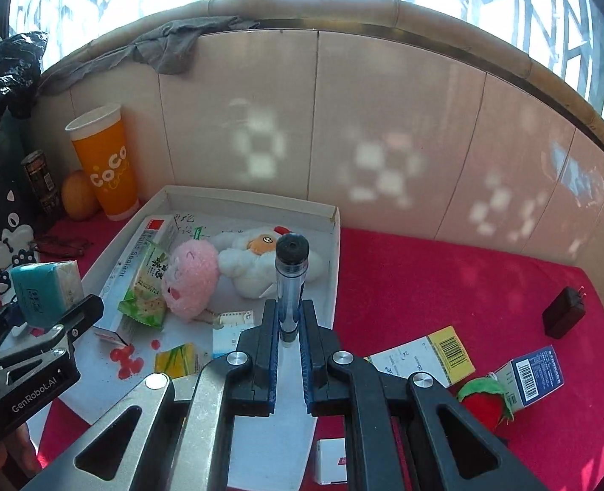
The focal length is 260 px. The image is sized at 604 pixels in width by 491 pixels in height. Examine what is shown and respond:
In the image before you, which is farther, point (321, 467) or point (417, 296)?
point (417, 296)

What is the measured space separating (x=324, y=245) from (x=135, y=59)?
0.348 meters

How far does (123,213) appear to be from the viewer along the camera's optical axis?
0.333m

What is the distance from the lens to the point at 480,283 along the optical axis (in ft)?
0.973

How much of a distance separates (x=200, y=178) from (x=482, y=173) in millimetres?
392

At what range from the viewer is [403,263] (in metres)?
0.319

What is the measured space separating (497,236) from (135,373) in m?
0.511

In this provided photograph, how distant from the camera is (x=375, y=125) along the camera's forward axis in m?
0.270

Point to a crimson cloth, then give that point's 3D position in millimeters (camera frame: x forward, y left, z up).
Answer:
(437, 291), at (286, -167, -55)

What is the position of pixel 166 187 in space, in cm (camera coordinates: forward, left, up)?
(33.6, 19.5, 8.5)

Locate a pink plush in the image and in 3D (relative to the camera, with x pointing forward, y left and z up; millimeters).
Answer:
(189,280), at (206, 95, -30)

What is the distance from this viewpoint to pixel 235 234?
0.905 ft

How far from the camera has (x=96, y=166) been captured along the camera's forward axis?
0.847ft

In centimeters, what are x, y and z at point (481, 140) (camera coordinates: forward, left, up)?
(25.3, -22.7, 13.1)

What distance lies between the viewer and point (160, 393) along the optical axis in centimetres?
5.5

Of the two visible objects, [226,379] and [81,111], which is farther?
[81,111]

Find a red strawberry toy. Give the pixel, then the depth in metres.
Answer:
[482, 401], 0.147 metres

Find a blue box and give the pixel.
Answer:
(534, 376)

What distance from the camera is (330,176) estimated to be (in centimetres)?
32.2

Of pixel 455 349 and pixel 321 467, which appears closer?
pixel 321 467

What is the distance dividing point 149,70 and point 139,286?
26.9 centimetres

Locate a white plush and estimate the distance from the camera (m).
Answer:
[246, 261], 0.225 m
